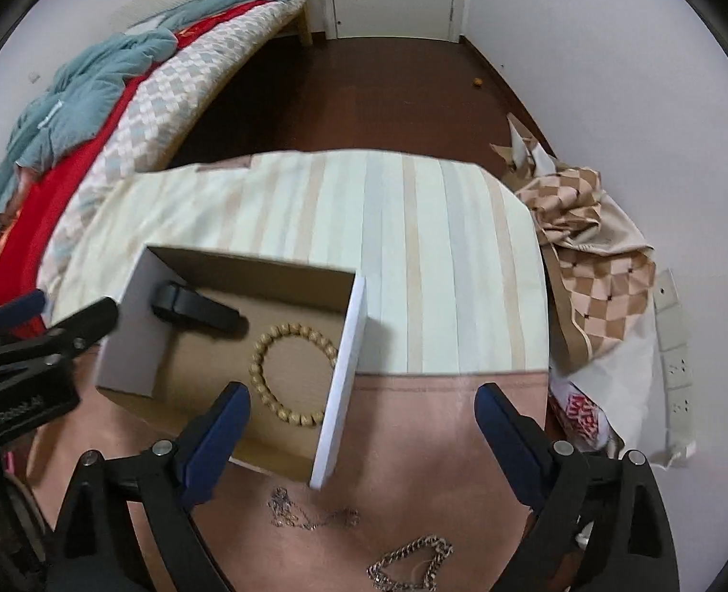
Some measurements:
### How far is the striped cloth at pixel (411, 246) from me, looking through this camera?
24.8 cm

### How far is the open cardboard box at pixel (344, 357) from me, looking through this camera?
14.5 cm

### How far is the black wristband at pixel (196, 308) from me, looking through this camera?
18.8 cm

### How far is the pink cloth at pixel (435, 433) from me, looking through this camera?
19.0 cm

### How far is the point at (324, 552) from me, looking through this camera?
15.5 cm

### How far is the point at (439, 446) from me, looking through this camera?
18.6 cm

